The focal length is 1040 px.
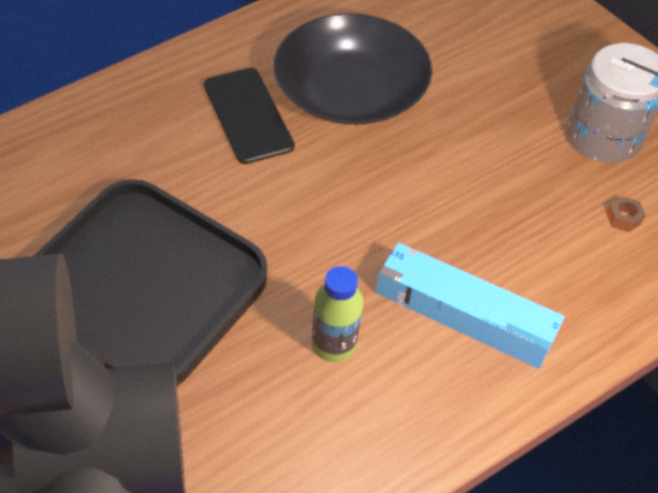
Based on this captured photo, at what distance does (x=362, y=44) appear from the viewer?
129.9 centimetres

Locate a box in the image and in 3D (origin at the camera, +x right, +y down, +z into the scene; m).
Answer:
[468,305], at (0.136, 0.058, 1.043)

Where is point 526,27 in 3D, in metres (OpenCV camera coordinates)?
(0.248, -0.277, 1.351)

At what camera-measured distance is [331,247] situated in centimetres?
112.4

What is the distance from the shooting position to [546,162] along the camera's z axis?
1214 millimetres

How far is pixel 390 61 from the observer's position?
1287mm

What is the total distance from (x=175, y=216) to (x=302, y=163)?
16.3 centimetres

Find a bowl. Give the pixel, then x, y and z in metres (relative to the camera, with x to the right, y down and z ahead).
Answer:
[352, 68], at (0.028, -0.218, 1.286)

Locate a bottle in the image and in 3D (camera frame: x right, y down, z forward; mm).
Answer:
(336, 316), at (7, 65, 975)

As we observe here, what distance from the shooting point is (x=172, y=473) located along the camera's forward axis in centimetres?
68.4

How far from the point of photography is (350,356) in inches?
41.05

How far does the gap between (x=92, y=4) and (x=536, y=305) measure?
5.415 feet

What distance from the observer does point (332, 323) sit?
3.225 ft

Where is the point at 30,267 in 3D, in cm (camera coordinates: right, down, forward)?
(-18.5, 1.3, 63.1)

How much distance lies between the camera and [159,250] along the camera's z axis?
1.104 metres
